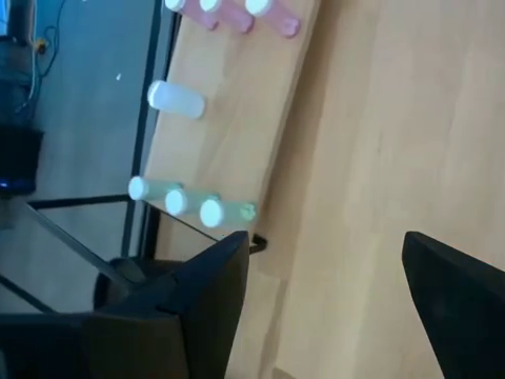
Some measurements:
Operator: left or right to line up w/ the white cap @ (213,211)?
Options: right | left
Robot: left
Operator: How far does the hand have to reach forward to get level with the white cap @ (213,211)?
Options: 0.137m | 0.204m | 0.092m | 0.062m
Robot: 0.204m
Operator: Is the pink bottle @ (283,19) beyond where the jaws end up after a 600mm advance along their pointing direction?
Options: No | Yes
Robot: No
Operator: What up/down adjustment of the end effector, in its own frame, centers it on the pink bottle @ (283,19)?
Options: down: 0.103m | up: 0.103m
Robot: up: 0.103m
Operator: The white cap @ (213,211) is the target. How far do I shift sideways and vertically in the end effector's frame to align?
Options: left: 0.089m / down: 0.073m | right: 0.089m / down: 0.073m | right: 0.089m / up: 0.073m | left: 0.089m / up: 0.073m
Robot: left: 0.089m / down: 0.073m
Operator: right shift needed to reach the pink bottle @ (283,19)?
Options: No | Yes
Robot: No
